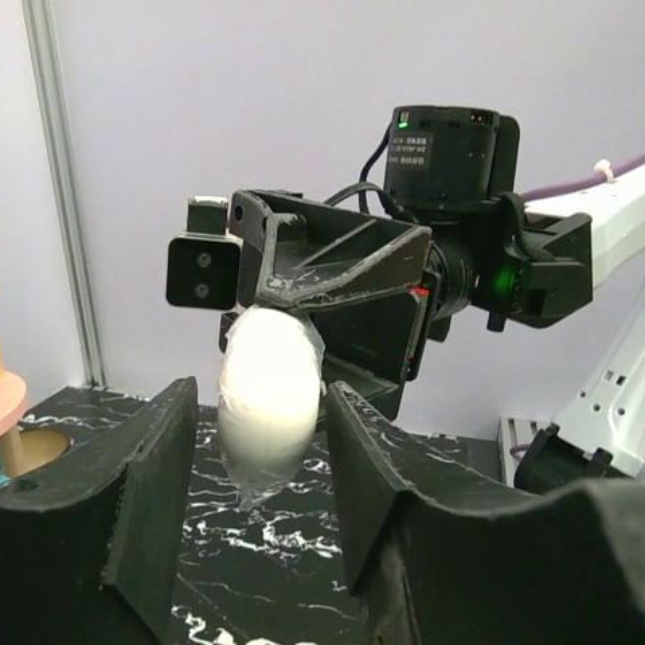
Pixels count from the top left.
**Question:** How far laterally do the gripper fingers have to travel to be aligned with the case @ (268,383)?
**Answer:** That's 0.1 inches right.

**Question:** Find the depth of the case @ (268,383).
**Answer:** Estimated at 4.8 inches.

